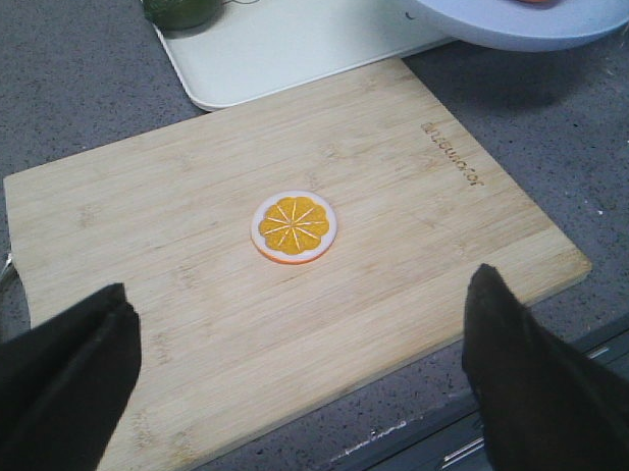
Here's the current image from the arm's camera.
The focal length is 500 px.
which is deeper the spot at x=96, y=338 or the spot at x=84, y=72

The spot at x=84, y=72

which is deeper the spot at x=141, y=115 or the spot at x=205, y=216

The spot at x=141, y=115

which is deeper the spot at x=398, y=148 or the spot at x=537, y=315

The spot at x=398, y=148

